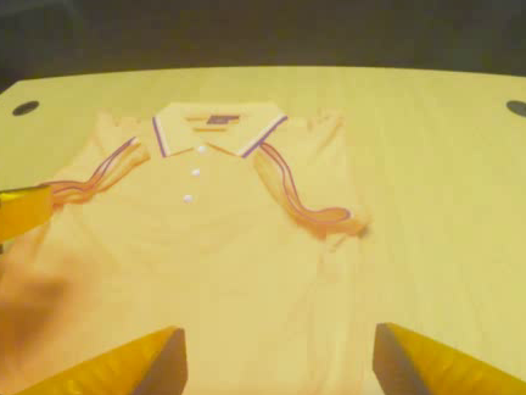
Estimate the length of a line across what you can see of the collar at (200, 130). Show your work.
True size ≈ 15.9 cm
Opposite edges: (154, 130), (273, 130)
Apparent size = 273 − 154 = 119 px
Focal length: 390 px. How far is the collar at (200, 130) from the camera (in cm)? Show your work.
Depth = focal length × true size ÷ apparent size = 390 × 15.9 ÷ 119 = 52.1 cm
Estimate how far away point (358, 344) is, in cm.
25.6
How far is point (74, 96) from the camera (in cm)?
62.7
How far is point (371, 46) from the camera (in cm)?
64.9
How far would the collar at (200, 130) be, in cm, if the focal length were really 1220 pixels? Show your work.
Depth = focal length × true size ÷ apparent size = 1220 × 15.9 ÷ 119 = 163.0 cm
